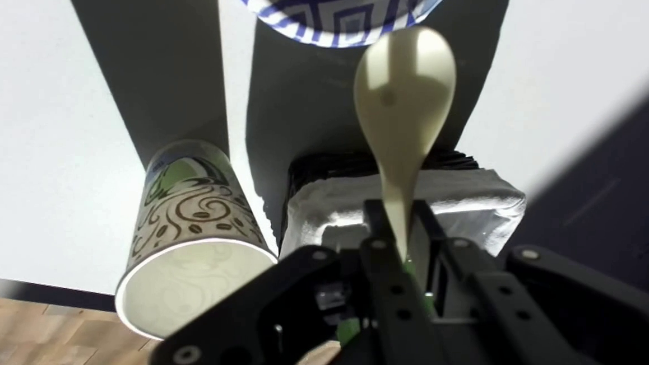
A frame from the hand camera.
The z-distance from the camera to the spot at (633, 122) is 16.7in.
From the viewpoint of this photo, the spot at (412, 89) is 5.9in away.
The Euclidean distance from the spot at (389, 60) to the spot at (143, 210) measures 6.7in.
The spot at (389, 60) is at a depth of 5.9in.
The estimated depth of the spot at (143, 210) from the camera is 9.5in.
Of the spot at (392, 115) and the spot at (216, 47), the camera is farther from the spot at (216, 47).
